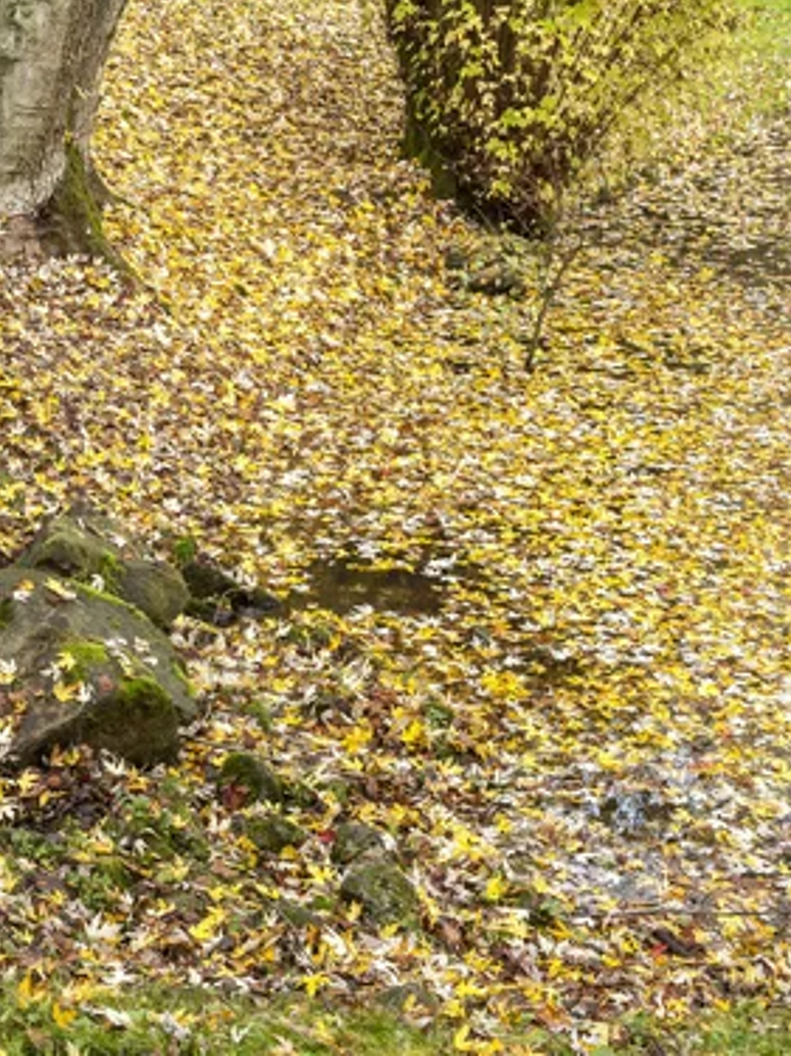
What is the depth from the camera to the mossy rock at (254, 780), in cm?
796.1
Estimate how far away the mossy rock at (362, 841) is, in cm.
764.1
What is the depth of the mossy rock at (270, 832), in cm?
757.4
